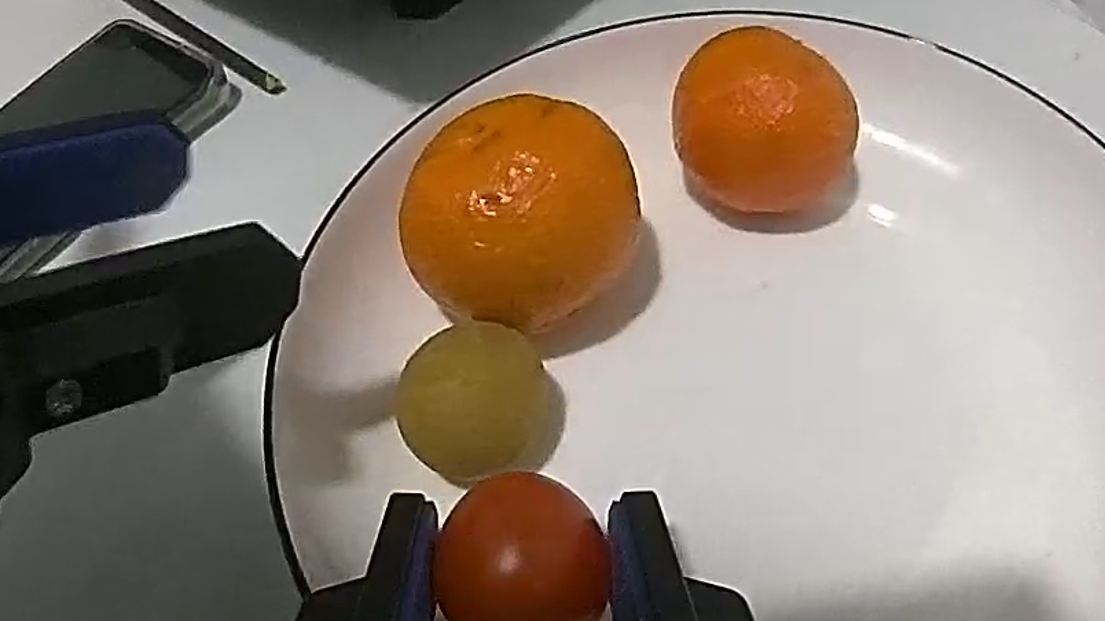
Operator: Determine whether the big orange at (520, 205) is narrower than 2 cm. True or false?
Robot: false
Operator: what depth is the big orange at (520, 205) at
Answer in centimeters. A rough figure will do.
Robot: 14 cm
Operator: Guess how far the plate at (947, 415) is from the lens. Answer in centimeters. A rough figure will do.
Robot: 14 cm
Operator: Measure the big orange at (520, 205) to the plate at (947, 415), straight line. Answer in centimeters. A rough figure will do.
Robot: 9 cm
